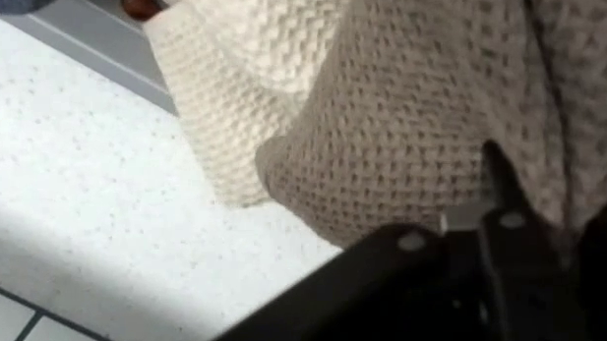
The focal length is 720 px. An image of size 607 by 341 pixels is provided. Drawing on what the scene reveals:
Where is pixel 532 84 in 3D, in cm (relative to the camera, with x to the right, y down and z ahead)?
(4.0, -1.5, 12.1)

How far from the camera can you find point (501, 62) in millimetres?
121

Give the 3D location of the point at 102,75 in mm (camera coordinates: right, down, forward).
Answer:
(-87, -43, 329)

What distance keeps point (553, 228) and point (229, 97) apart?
0.15 m

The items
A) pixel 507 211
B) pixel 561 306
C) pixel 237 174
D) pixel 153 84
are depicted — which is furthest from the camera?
pixel 153 84

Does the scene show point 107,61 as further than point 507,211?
Yes

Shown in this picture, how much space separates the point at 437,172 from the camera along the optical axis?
5.94 inches

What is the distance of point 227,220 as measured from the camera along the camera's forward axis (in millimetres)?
397

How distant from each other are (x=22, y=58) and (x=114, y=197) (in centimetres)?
8.9

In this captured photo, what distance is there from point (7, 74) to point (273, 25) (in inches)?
8.65

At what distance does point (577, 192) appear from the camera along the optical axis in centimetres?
12.4

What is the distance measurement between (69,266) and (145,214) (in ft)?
0.27

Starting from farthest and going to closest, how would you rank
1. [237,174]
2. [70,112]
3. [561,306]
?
[70,112]
[237,174]
[561,306]

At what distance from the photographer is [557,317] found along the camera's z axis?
0.294 feet

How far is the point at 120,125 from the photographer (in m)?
0.38

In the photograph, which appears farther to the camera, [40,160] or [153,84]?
[40,160]

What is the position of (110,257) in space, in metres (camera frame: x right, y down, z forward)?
(-0.112, 0.051, 0.449)

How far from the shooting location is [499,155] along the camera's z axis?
136 millimetres

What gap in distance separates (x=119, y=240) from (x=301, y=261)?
11.0 cm

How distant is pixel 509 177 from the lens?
129 mm

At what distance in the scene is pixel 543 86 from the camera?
121mm

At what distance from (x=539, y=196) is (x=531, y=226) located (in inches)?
0.50
